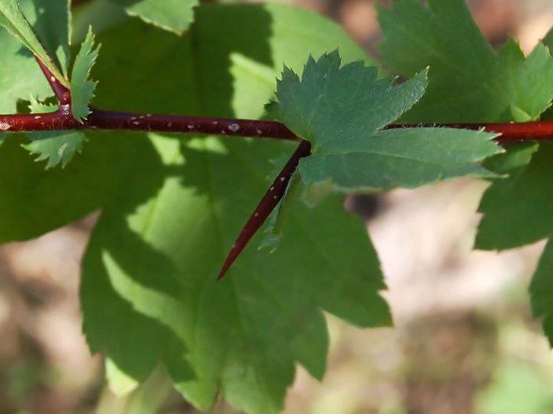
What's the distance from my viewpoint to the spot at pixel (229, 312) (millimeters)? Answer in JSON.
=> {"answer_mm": 116}
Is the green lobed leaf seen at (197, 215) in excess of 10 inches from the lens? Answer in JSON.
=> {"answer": false}
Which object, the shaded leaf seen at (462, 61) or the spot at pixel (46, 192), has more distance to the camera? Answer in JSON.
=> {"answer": "spot at pixel (46, 192)"}
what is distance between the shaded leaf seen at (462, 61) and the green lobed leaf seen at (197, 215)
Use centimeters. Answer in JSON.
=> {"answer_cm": 4.5}
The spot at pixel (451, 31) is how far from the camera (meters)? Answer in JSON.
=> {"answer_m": 0.093}
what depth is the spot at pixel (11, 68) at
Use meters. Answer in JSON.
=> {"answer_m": 0.102}
